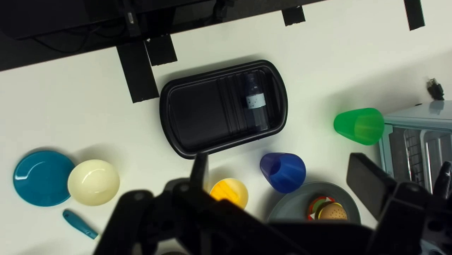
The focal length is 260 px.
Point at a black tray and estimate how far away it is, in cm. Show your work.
Pixel: (197, 113)
Edge pixels: (161, 124), (286, 94)
Span in pixels = sqrt((286 - 161)**2 + (124 - 94)**2) = 129 px
Actual span ~ 25.8 cm
Depth = focal length * actual span / span in pixels = 260 * 25.8 / 129 = 52.0 cm
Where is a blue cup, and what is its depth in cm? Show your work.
Pixel: (287, 173)
Edge pixels: (274, 152), (296, 189)
Span in pixels = sqrt((296 - 274)**2 + (189 - 152)**2) = 43 px
Actual span ~ 8.0 cm
Depth = focal length * actual span / span in pixels = 260 * 8.0 / 43 = 48.4 cm
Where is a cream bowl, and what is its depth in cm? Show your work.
Pixel: (94, 182)
Edge pixels: (93, 159), (93, 206)
Span in pixels = 206 - 159 = 47 px
Actual span ~ 8.3 cm
Depth = focal length * actual span / span in pixels = 260 * 8.3 / 47 = 45.9 cm
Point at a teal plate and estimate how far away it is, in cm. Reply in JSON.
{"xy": [42, 179], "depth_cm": 45.2}
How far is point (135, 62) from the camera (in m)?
0.479
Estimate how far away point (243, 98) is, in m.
0.535
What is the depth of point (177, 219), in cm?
11.4
